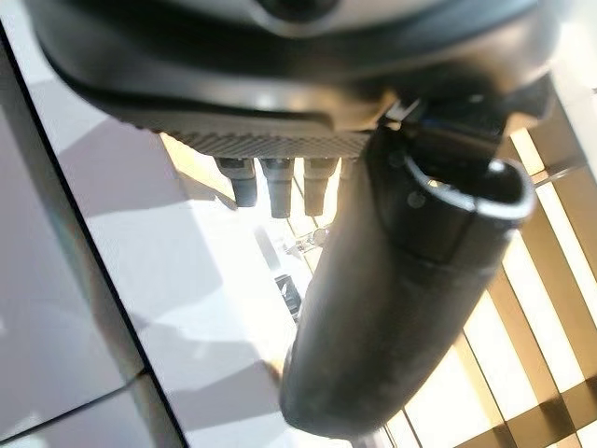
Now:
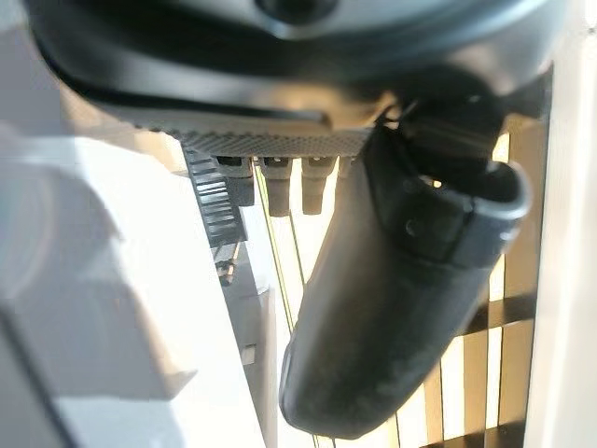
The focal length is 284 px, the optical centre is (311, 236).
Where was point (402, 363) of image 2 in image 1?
on the gripper
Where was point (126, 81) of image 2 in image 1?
on the gripper
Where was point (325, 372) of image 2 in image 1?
on the gripper
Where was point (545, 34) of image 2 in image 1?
on the gripper
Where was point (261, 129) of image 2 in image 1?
on the gripper
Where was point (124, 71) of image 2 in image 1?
on the gripper
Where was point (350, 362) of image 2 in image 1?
on the gripper
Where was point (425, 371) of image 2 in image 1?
on the gripper
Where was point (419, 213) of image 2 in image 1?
on the gripper
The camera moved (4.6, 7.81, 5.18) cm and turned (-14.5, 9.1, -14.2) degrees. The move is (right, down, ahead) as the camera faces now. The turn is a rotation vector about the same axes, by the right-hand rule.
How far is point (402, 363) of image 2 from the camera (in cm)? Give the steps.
Same point in image 1: it moves with the camera, so can't triangulate
Estimated depth ~ 6.7 cm
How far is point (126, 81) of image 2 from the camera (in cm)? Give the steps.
Same point in image 1: it moves with the camera, so can't triangulate
Estimated depth ~ 4.9 cm
